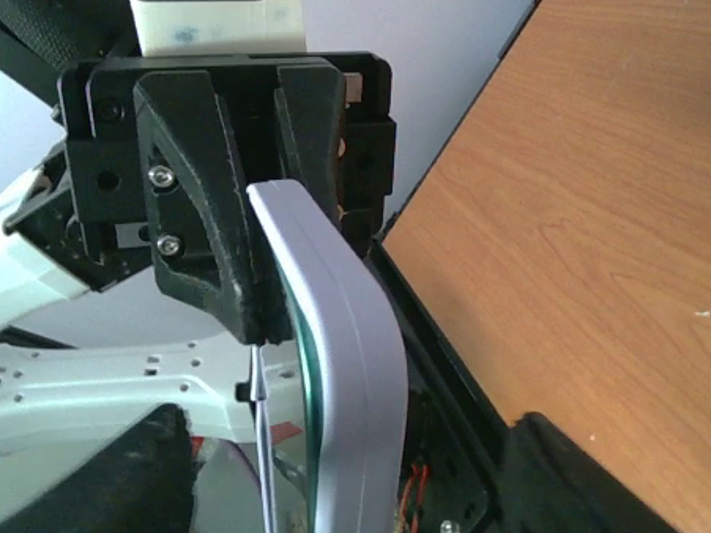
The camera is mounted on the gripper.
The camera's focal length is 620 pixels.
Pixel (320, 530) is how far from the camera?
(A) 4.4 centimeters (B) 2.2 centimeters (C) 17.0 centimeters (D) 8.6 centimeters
D
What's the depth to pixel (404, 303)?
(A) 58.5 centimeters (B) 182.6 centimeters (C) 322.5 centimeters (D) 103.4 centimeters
A
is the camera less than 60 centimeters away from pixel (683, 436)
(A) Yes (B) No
A
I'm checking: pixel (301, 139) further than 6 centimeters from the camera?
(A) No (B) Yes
B
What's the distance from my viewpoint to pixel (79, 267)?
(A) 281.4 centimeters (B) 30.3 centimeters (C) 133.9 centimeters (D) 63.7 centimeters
B
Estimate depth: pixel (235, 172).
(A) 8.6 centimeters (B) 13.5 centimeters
B
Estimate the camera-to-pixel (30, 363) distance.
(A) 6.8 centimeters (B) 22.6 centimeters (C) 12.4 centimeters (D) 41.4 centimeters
D
